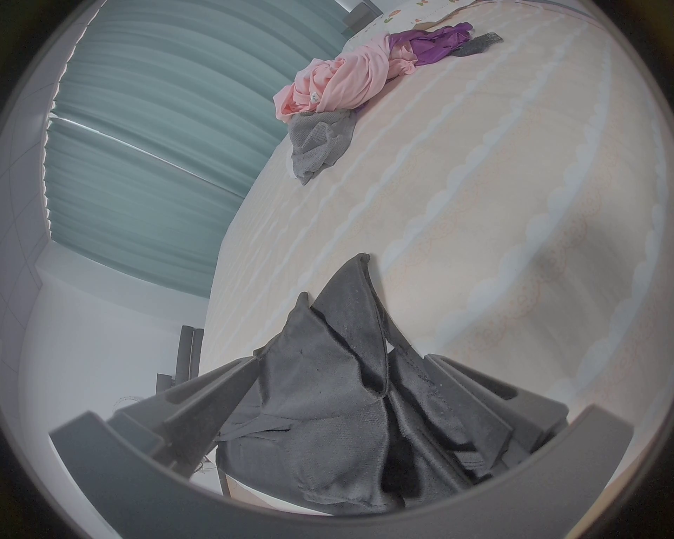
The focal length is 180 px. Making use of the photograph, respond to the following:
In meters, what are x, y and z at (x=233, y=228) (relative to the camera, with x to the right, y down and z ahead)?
(-0.637, -0.257, 1.024)

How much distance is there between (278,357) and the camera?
21.0 cm

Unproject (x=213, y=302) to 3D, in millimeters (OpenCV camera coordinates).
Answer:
(-628, 166, 810)

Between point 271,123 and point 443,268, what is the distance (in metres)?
1.564

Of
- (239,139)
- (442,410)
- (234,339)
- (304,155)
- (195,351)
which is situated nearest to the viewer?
(442,410)

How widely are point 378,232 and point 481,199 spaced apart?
0.095 metres

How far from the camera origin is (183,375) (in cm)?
147.6

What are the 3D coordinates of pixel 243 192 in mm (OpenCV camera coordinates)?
(-825, -678, 1426)

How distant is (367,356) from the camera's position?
0.407ft

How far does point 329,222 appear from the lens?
239mm

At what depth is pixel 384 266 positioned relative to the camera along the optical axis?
157mm

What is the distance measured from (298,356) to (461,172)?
9.39 inches

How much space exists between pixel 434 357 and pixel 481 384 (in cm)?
3.1

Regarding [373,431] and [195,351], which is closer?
[373,431]

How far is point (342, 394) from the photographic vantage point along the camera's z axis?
0.395ft

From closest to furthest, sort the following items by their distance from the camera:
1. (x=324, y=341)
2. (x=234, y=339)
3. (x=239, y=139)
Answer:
(x=324, y=341), (x=234, y=339), (x=239, y=139)

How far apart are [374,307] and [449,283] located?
59 millimetres

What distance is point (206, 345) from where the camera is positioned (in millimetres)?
683

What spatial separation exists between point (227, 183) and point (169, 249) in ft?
3.490

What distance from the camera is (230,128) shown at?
1.011 meters

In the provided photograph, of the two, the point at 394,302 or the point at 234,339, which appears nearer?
the point at 394,302

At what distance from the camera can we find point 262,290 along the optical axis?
34.1 centimetres
